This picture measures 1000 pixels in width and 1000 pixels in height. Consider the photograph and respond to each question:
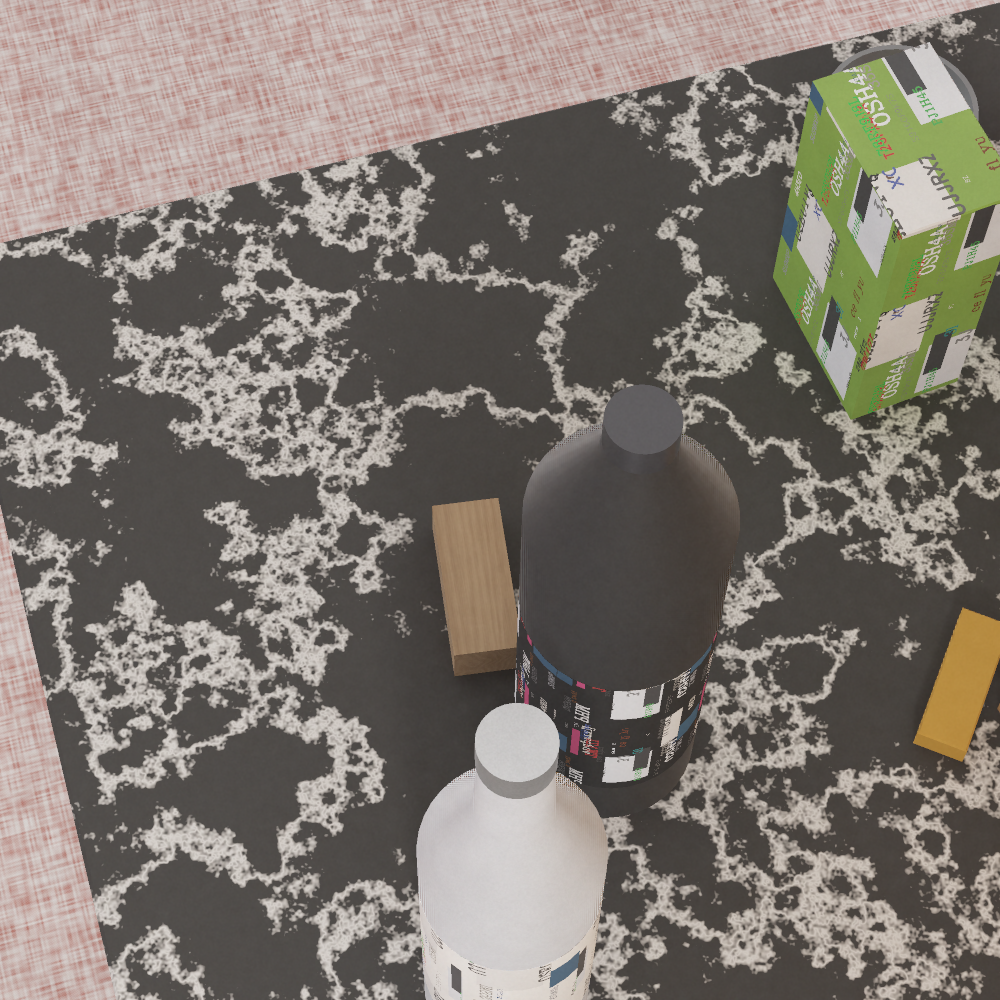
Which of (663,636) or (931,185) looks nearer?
(663,636)

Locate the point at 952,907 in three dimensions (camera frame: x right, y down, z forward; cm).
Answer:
(21.4, 19.2, 114.2)

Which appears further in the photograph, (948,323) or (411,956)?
(948,323)

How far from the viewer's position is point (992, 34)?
4.533 ft

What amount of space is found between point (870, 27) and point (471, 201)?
1.075 meters

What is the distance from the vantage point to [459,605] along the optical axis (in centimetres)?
118.4

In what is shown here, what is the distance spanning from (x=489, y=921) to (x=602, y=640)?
0.408 feet

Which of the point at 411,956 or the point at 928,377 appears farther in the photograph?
the point at 928,377

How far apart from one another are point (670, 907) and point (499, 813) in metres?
0.283

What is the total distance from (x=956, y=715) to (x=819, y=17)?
1263 millimetres

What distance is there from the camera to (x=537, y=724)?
85.9 cm

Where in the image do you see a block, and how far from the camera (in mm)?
(961, 686), 1179 mm

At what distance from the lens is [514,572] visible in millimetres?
1221

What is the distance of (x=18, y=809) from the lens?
1.924 m

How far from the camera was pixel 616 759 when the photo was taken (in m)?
1.093

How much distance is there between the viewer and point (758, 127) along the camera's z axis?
1350 mm

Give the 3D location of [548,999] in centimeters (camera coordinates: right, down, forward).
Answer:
(2.0, 21.1, 102.2)

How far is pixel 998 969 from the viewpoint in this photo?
112.8cm
